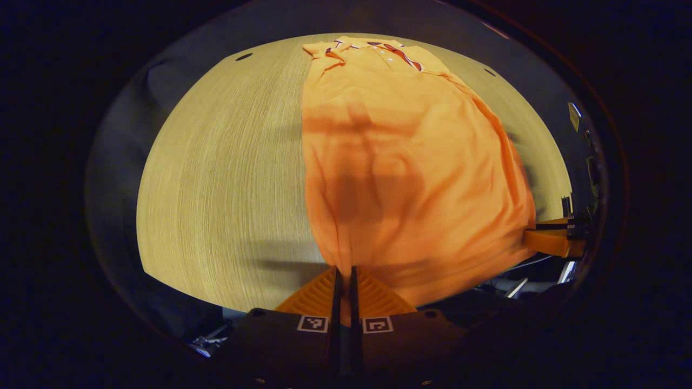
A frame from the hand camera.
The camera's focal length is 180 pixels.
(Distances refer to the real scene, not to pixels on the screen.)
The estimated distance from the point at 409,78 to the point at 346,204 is 0.261 m.
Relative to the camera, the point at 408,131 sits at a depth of 0.176 m.
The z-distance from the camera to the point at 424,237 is 0.151 m.
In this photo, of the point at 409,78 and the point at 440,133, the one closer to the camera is the point at 440,133.
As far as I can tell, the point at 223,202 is 0.158 m from the camera.
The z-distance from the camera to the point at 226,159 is 0.169 m.
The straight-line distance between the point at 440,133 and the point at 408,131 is 0.045 m.
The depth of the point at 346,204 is 0.156 m.
